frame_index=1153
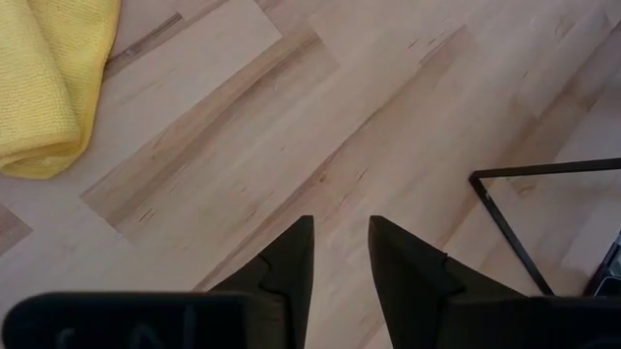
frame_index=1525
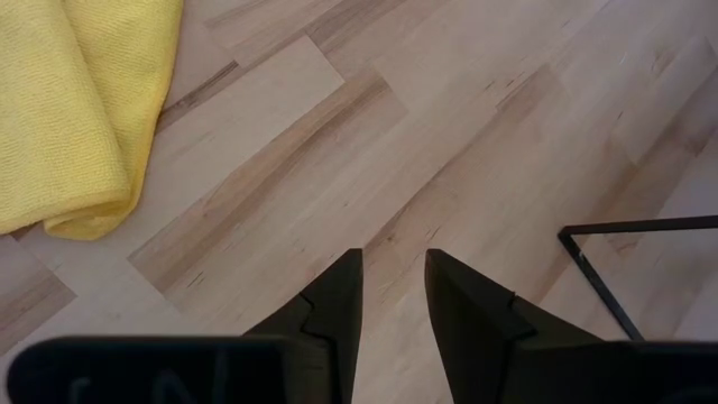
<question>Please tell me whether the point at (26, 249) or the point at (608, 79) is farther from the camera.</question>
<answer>the point at (608, 79)</answer>
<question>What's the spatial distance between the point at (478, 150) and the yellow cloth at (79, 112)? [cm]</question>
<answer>about 26.2 centimeters</answer>
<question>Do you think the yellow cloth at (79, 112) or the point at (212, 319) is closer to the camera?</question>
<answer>the yellow cloth at (79, 112)</answer>
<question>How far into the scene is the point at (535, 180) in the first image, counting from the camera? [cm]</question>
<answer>about 34.7 centimeters</answer>
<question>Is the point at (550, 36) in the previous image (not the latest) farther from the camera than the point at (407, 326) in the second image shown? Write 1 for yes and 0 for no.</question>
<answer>1</answer>
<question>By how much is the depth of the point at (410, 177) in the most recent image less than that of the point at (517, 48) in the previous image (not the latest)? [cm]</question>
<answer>7.0 centimeters</answer>
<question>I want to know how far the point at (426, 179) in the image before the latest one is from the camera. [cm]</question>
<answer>about 29.4 centimeters</answer>
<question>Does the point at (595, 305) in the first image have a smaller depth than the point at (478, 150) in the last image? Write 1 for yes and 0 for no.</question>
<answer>1</answer>
